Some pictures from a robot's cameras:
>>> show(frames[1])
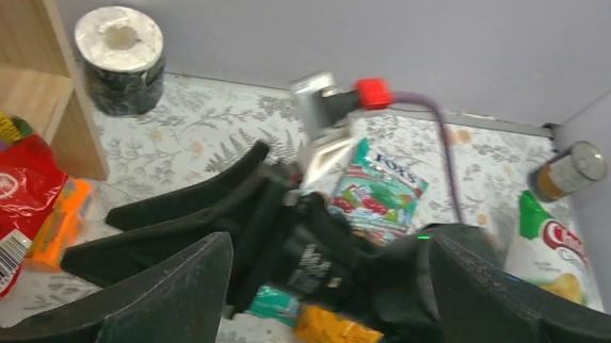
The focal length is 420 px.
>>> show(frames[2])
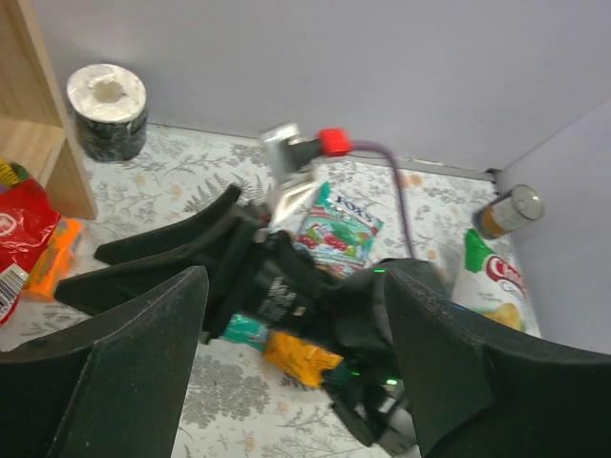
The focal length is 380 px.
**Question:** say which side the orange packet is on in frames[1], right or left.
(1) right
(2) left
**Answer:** 2

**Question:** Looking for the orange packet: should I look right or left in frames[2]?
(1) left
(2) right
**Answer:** 1

